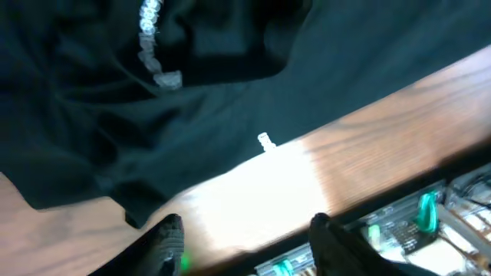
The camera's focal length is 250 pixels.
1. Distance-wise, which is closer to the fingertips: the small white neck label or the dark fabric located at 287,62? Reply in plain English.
The dark fabric sits closer.
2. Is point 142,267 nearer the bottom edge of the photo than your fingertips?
Yes.
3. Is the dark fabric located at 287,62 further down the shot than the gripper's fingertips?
No.
